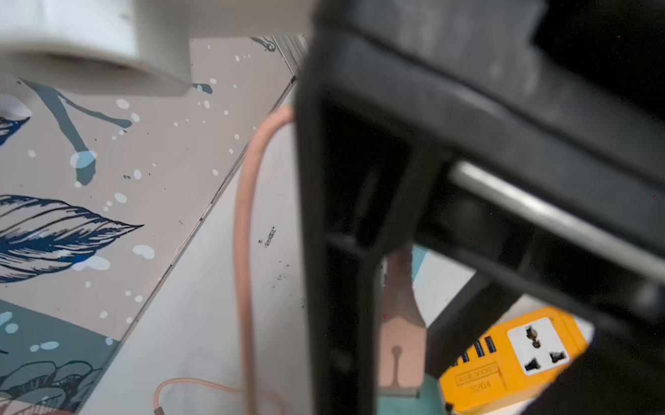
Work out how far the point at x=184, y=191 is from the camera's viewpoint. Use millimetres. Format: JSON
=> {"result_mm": 597}
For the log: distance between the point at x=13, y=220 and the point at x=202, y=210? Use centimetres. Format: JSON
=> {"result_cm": 22.1}
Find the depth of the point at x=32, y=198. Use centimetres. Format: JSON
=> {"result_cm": 45.8}
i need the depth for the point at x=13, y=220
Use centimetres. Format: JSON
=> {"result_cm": 44.4}
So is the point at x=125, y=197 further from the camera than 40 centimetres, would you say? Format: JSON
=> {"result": true}
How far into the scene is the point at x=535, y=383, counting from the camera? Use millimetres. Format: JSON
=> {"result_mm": 214}
